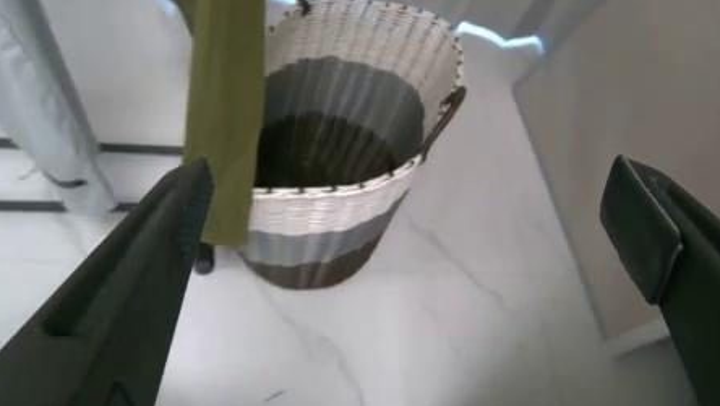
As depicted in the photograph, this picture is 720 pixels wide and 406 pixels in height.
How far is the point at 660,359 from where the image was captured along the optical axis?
1287 mm

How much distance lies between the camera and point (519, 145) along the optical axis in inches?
60.21

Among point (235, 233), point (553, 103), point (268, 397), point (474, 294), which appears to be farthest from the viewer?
point (553, 103)

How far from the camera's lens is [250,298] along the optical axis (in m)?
1.07

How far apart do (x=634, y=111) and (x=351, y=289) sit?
0.79m

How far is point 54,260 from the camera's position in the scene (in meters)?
1.00

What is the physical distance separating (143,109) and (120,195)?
0.749ft

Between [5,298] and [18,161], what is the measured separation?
288 mm

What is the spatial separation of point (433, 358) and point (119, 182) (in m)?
0.76

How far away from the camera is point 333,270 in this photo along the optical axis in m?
1.04

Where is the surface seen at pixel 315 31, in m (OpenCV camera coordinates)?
(-0.080, -0.307, 0.934)

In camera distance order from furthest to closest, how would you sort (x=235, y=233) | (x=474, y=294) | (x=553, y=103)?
(x=553, y=103) > (x=474, y=294) > (x=235, y=233)

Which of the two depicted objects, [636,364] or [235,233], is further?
[636,364]

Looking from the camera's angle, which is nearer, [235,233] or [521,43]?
[235,233]

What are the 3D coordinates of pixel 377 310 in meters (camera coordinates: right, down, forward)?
(0.037, 0.232, 1.139)

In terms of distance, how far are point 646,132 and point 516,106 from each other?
48.8 cm

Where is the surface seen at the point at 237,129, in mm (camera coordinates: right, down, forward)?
(-132, -80, 565)

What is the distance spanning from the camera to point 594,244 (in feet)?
4.29

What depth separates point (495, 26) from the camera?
167.0 cm

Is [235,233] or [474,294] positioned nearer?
[235,233]

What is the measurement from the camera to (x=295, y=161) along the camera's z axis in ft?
3.93

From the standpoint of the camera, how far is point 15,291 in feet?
3.13

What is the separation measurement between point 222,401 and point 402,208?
1.952ft
